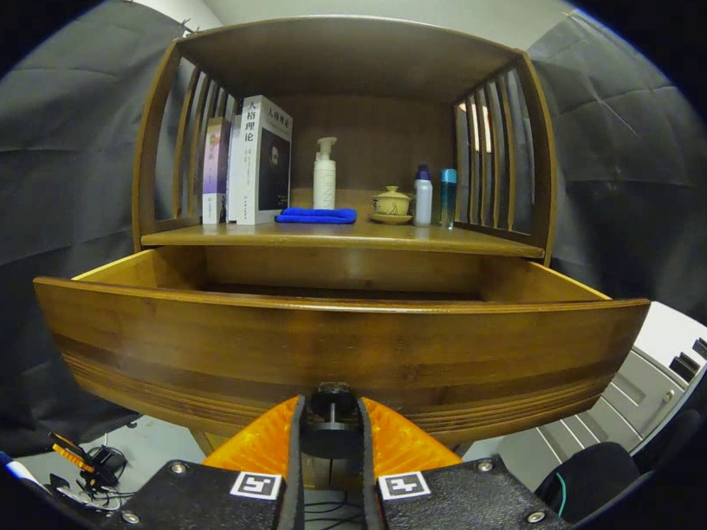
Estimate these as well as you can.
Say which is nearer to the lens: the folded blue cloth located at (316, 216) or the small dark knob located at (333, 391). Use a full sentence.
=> From the camera's viewpoint, the closer of the folded blue cloth located at (316, 216) and the small dark knob located at (333, 391) is the small dark knob.
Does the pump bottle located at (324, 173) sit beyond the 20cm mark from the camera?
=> yep
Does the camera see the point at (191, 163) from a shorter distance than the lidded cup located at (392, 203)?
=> yep
